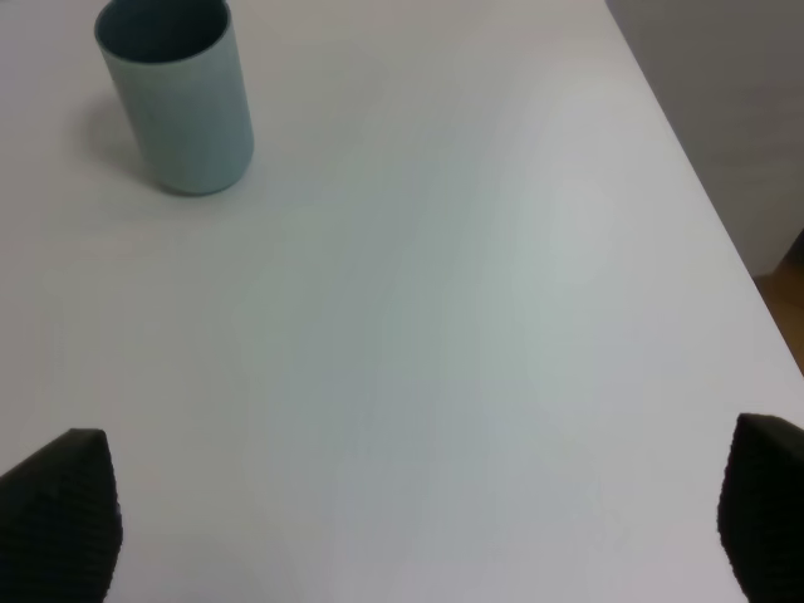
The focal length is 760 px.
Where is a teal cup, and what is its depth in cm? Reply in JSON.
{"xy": [168, 50], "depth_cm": 44.8}
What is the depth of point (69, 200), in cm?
46.6
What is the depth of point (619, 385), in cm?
40.5
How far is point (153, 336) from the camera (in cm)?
40.8
